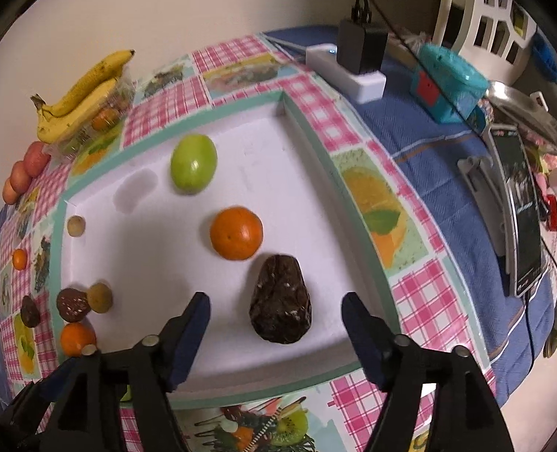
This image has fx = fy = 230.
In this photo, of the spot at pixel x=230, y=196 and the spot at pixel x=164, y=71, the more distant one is the spot at pixel x=164, y=71.
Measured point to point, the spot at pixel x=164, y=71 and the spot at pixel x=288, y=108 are 30.4 centimetres apart.
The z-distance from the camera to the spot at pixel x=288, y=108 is 19.2 centimetres.
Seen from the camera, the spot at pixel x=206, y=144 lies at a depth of 16.3 centimetres.
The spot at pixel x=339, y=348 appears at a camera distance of 13.1 centimetres.
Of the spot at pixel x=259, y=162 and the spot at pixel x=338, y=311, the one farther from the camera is the spot at pixel x=259, y=162.
